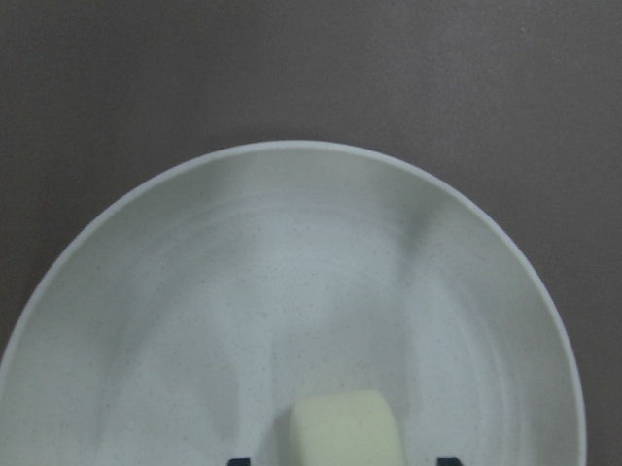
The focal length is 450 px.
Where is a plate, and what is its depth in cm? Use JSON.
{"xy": [293, 272], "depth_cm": 17.7}
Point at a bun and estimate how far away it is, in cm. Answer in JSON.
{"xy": [345, 426], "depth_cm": 15.7}
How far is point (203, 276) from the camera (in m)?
0.173
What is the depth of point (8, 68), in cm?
18.0
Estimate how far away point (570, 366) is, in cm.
16.2
